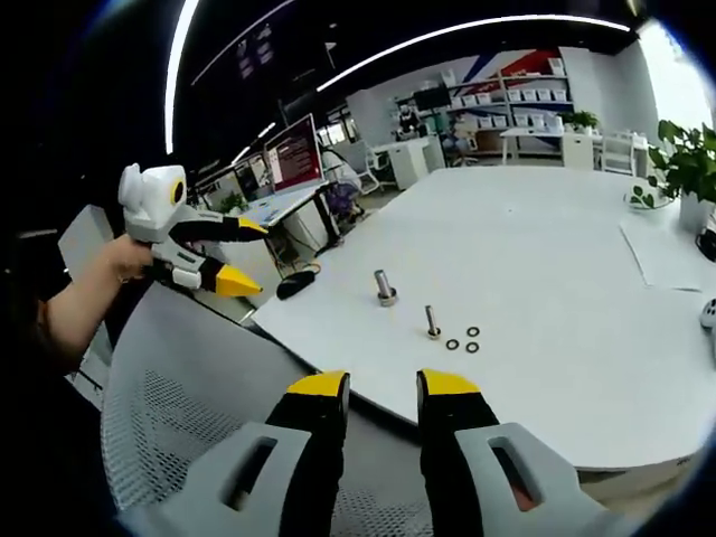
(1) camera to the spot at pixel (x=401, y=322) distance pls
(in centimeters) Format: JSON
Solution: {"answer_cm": 37.8}
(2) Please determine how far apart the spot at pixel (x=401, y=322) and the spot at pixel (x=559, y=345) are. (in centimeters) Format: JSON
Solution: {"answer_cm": 25.3}
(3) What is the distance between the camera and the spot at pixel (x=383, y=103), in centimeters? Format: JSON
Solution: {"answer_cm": 492.9}
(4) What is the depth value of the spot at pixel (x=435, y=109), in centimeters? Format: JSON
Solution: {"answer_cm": 345.7}
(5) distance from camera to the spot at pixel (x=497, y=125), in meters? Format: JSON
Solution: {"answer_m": 3.953}
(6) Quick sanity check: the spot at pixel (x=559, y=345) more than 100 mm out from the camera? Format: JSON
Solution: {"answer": true}
